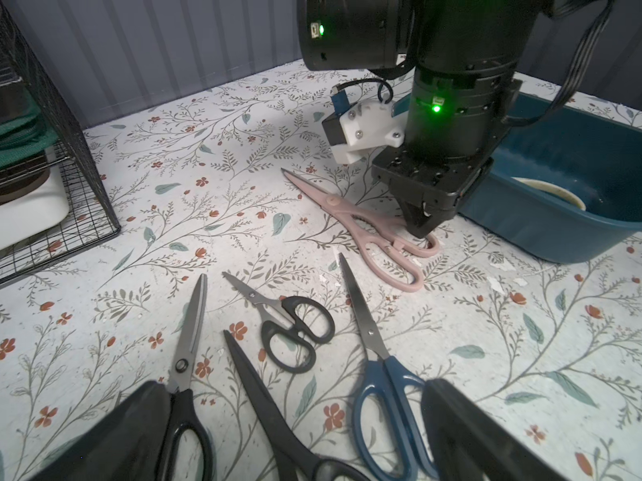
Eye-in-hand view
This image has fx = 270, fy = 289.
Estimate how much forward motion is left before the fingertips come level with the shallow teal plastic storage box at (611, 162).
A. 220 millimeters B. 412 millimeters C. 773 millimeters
A. 220 millimeters
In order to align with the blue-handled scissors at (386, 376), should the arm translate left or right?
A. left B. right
B. right
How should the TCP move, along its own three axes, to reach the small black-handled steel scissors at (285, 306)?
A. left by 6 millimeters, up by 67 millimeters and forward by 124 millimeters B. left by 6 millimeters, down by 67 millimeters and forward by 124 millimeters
B. left by 6 millimeters, down by 67 millimeters and forward by 124 millimeters
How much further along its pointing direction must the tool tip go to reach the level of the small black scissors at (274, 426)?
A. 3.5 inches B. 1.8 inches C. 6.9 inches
B. 1.8 inches
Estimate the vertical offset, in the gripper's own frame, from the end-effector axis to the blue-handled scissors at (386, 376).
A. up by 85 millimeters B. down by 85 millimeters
B. down by 85 millimeters
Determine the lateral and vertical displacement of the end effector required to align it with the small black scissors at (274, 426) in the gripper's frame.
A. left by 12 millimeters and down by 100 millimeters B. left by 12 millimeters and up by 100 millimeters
A. left by 12 millimeters and down by 100 millimeters
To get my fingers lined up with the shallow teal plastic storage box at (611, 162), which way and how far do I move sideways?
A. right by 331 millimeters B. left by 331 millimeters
A. right by 331 millimeters
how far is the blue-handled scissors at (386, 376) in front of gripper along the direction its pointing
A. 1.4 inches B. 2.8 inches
B. 2.8 inches
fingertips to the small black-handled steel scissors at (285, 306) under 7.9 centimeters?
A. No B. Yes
A. No
